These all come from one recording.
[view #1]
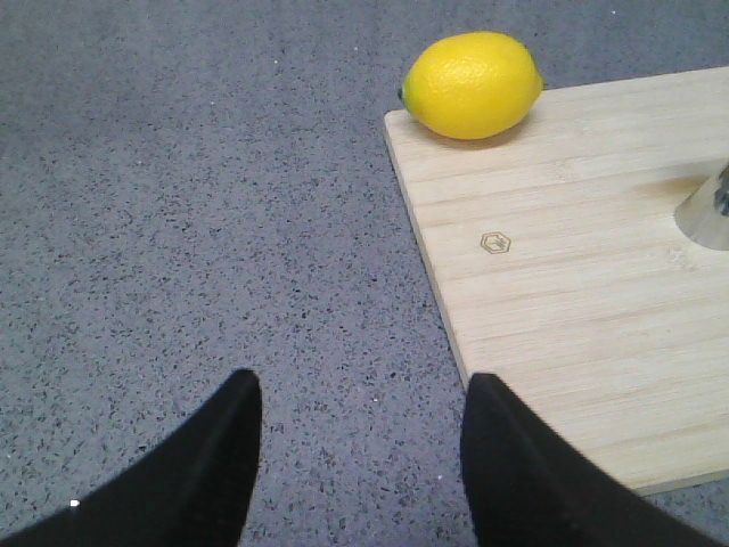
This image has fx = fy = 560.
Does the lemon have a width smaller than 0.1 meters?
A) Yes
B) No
A
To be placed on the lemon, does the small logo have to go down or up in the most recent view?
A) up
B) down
A
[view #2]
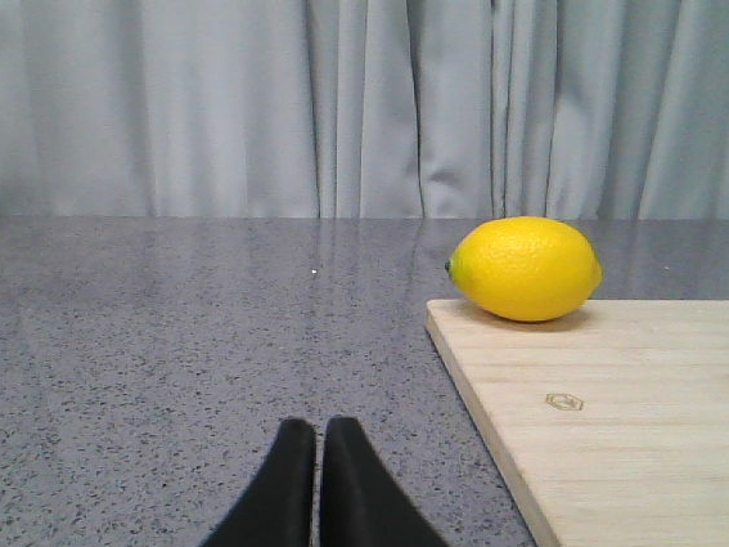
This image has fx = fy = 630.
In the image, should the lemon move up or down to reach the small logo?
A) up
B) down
B
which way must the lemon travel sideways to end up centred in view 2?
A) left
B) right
A
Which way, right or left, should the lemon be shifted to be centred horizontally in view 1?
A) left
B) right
A
